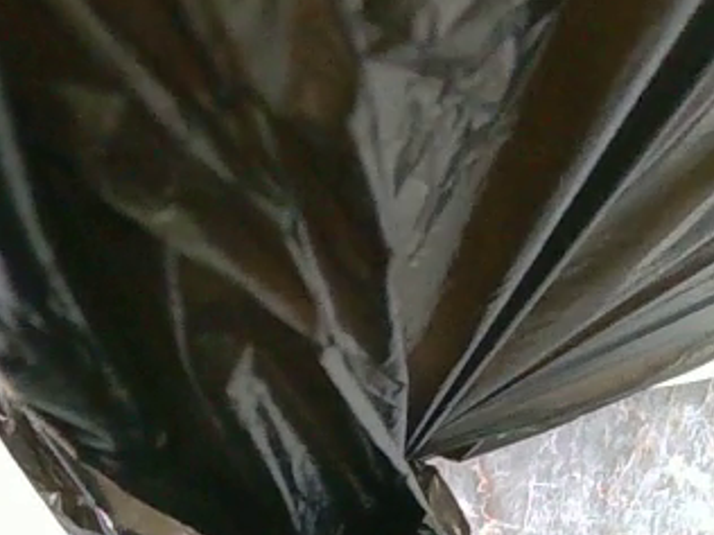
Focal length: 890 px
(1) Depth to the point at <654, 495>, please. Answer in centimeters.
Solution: In this image, the depth of the point at <654, 495> is roughly 21.2cm.
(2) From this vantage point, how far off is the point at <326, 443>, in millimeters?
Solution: From where the picture was taken, the point at <326, 443> is about 94mm away.
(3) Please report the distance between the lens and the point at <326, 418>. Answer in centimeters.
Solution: Looking through the camera, the point at <326, 418> is about 9.2cm away.
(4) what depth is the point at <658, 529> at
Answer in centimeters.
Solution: In camera coordinates, the point at <658, 529> has a depth of 20.9cm.
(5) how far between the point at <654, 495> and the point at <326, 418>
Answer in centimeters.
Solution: The segment joining the point at <654, 495> and the point at <326, 418> has a length of 14.8cm.
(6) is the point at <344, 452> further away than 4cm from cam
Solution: yes
